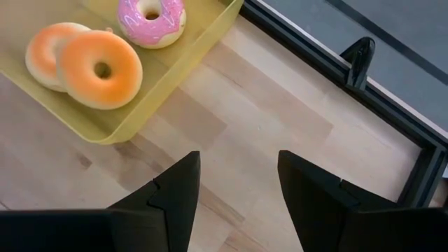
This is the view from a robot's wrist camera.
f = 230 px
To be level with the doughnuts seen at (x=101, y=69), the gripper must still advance 154 mm.
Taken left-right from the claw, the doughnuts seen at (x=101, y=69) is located 143 mm left.
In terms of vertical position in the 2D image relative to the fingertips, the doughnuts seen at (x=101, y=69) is further up.
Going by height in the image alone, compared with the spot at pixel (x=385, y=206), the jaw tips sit higher.
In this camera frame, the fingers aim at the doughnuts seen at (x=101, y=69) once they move up.
